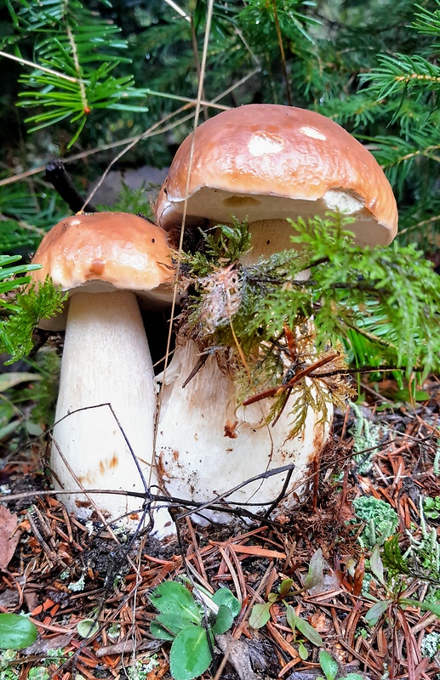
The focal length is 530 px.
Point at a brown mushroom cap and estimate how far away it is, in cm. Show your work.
Location: (278, 173)
Edge pixels: (171, 165), (389, 185)
Size in pixels = √((389 − 171)² + (185 − 165)²) = 219 px
Real size ≈ 8.8 cm
Distance from the camera = focal length × real size / size in pixels = 530 × 8.8 / 219 = 21.3 cm
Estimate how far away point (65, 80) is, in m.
0.246
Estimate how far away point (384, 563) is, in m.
0.220
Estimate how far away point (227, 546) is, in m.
0.243
